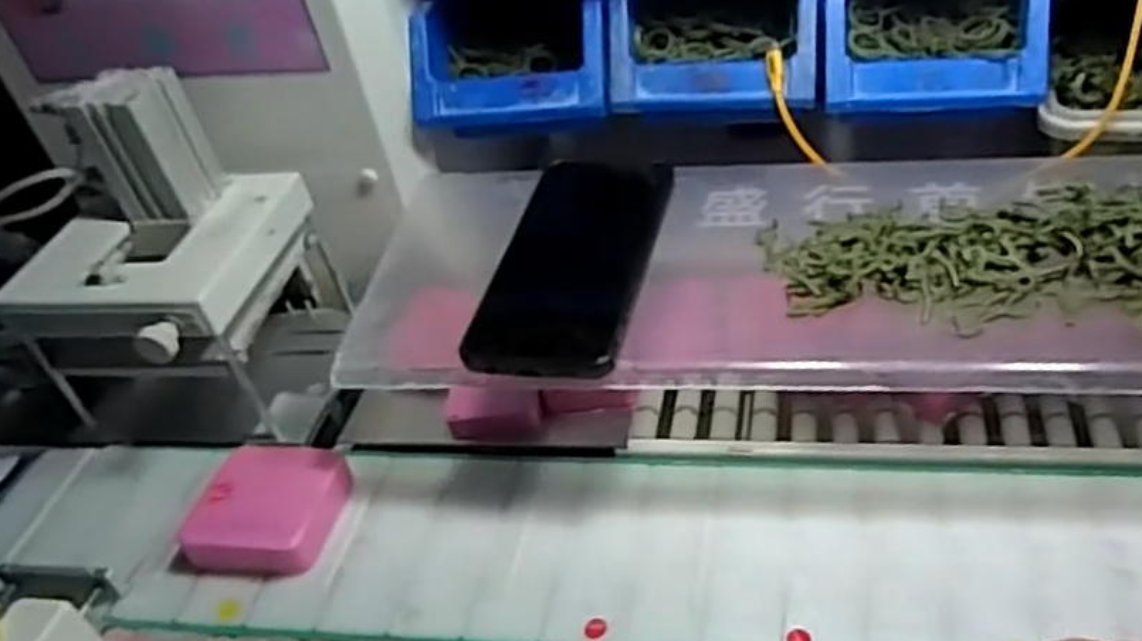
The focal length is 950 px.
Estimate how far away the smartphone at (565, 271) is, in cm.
50.2
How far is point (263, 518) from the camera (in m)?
0.498
